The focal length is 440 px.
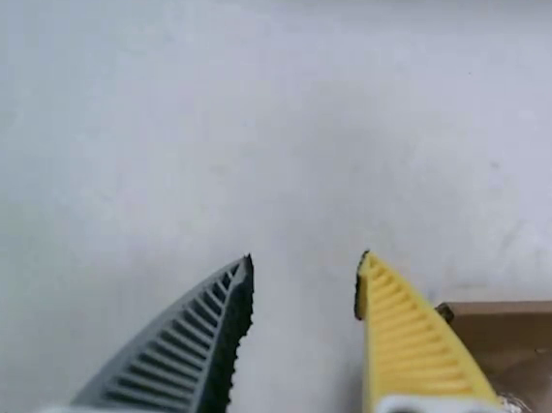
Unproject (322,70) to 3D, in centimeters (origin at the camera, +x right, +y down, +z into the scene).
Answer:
(3.3, -9.8, 31.2)

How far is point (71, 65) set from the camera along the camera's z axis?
1.068ft

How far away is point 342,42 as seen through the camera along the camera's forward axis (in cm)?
32.9

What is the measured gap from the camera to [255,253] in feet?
0.755

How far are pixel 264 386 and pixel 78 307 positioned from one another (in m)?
0.099

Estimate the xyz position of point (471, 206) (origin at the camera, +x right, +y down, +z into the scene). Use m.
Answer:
(0.108, 0.000, 0.240)

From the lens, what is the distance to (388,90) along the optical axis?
297mm

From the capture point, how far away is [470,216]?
0.777ft

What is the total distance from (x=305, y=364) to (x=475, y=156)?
0.161m

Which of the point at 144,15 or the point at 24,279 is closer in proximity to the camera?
the point at 24,279

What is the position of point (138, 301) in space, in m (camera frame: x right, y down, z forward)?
(-0.068, 0.047, 0.218)

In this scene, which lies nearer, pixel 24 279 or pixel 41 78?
pixel 24 279

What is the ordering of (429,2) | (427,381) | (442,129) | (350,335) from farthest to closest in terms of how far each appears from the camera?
(429,2) → (442,129) → (350,335) → (427,381)

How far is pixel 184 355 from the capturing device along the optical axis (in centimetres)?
9.1

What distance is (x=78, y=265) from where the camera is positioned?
23.0cm

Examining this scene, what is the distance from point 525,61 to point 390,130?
0.121 m

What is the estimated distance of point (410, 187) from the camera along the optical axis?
0.821 ft

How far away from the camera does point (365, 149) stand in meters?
0.268

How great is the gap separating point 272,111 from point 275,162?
4.4 cm

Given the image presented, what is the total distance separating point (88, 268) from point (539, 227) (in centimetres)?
23.8

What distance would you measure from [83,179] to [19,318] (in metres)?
0.086

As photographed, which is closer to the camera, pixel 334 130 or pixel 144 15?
pixel 334 130

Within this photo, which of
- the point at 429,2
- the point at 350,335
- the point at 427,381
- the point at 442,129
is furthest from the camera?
the point at 429,2
